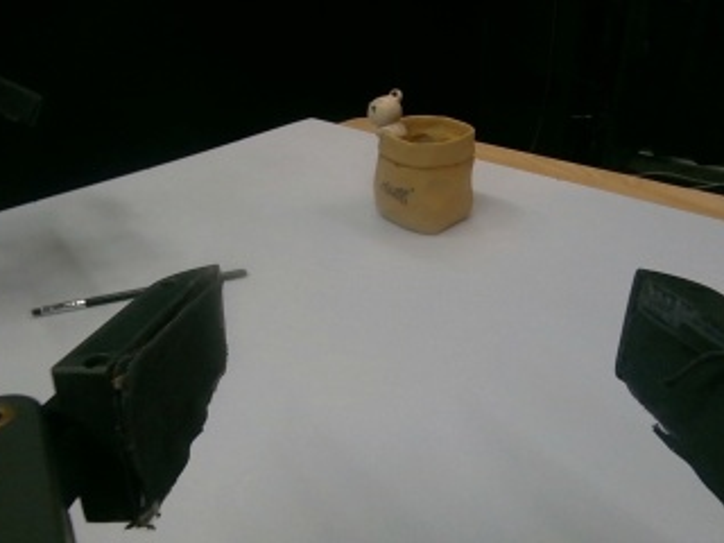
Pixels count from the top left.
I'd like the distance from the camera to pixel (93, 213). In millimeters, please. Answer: Approximately 493 millimeters.
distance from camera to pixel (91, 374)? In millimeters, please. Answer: Maybe 61 millimeters.
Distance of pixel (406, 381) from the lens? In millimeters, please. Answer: Estimated at 264 millimeters.
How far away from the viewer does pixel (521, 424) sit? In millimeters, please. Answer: About 233 millimeters from the camera.
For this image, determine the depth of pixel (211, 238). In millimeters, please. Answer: That's 426 millimeters.
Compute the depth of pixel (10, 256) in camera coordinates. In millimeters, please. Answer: About 430 millimeters from the camera.
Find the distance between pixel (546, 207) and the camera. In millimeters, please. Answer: I'd estimate 425 millimeters.
